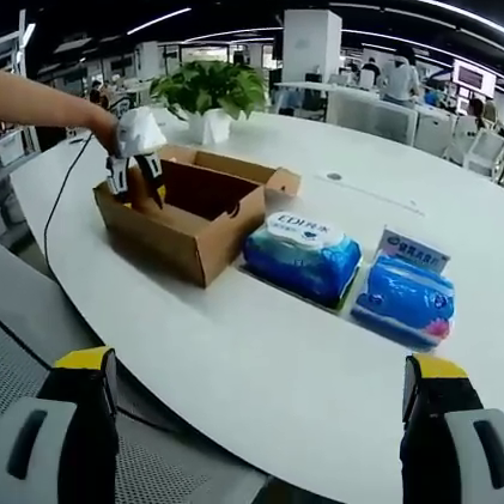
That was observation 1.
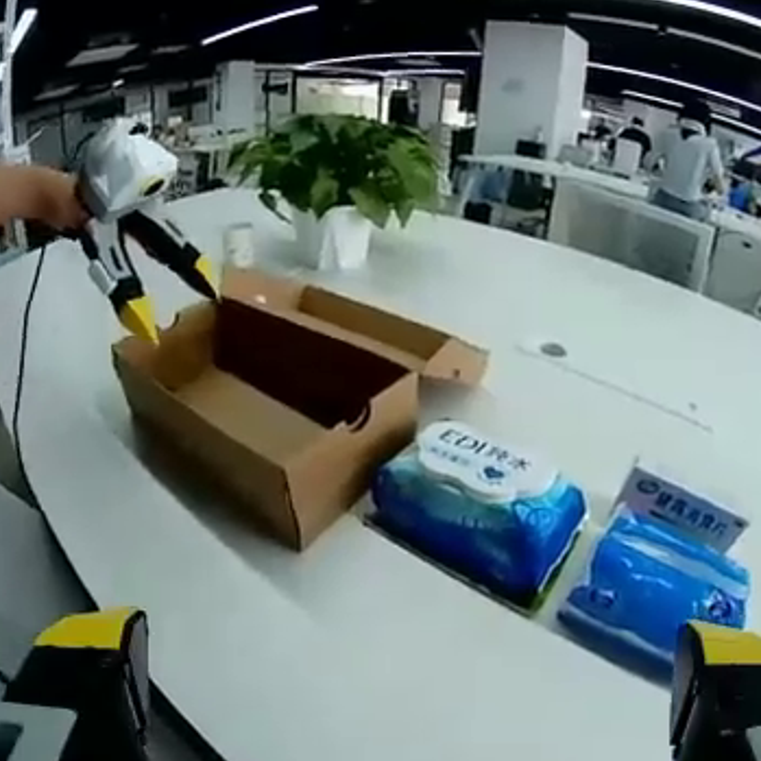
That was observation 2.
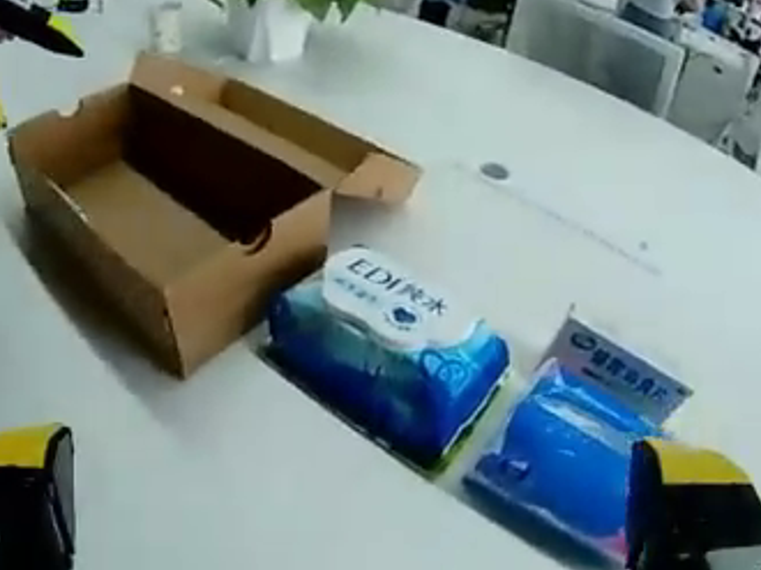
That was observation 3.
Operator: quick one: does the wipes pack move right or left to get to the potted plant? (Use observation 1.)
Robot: left
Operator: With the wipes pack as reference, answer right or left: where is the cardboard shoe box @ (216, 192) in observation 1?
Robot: left
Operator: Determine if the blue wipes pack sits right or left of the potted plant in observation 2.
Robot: right
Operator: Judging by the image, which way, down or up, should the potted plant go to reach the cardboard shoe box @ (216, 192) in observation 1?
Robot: down
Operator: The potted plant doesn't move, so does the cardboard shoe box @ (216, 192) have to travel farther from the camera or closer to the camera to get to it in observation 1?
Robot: farther
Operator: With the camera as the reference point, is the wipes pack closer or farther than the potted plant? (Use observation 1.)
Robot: closer
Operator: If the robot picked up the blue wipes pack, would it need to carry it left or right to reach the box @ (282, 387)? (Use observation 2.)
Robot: left
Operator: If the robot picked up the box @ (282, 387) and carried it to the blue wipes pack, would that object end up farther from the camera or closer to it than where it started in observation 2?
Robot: closer
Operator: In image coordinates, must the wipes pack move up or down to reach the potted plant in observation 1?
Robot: up
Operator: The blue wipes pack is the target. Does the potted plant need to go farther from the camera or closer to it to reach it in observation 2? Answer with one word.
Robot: closer
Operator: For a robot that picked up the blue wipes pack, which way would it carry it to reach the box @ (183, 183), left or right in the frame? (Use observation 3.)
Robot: left
